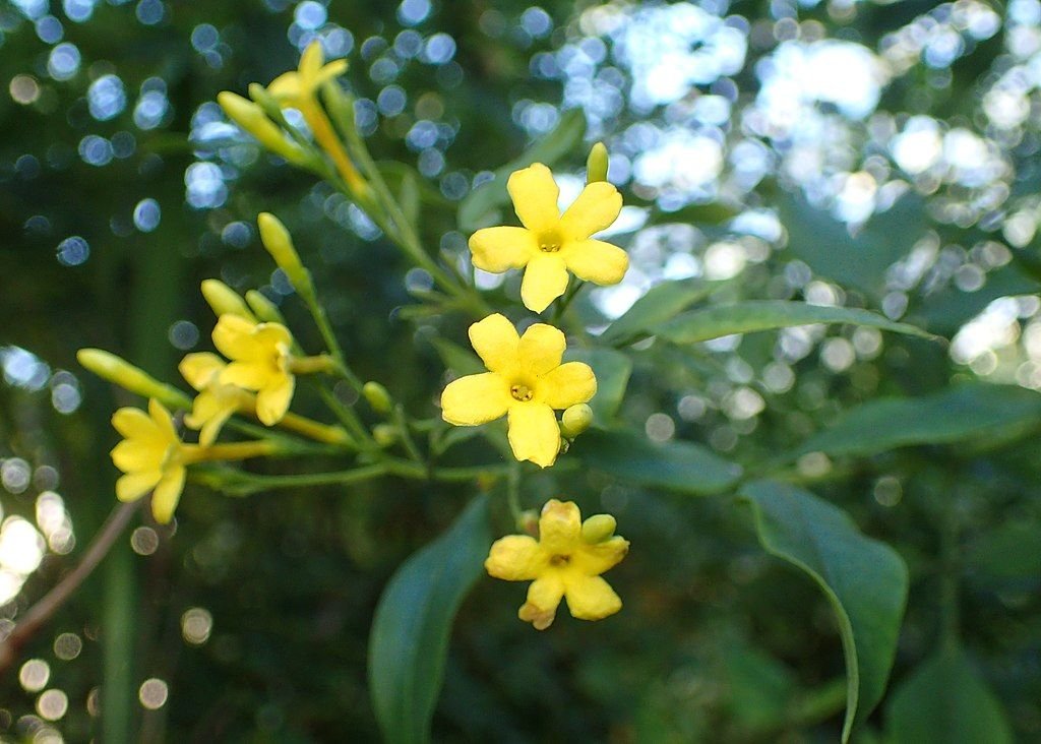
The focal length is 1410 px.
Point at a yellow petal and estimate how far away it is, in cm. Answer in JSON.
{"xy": [476, 399], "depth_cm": 14.9}
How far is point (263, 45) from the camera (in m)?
0.235
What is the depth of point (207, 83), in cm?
24.1
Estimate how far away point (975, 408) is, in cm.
17.8
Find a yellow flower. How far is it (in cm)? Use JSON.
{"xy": [553, 237], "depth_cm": 15.7}
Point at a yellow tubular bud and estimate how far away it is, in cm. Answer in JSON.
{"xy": [130, 377], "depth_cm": 18.3}
